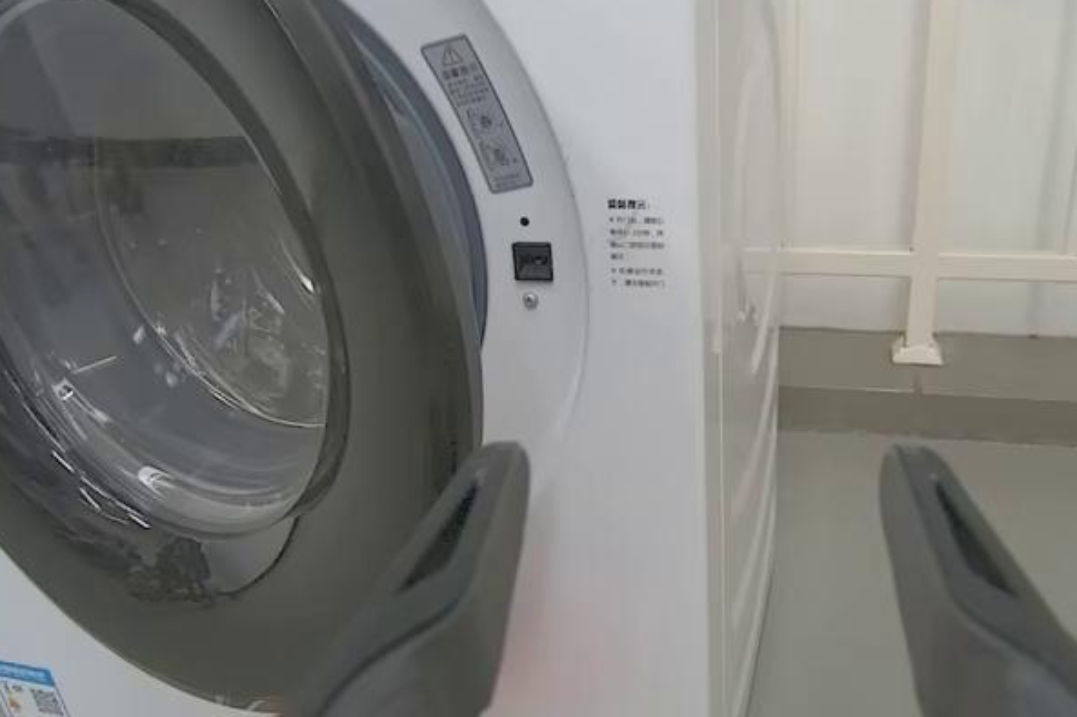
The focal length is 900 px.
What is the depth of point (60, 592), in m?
0.568
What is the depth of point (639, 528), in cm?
51.0
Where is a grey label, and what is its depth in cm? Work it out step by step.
Pixel: (453, 64)
Edge pixels: (443, 41), (516, 187)
Span in pixels = sqrt((516 - 443)^2 + (187 - 41)^2) = 163 px
Real span ≈ 8.2 cm
Distance = focal length * real span / span in pixels = 900 * 8.2 / 163 = 45.3 cm
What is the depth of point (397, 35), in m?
0.460
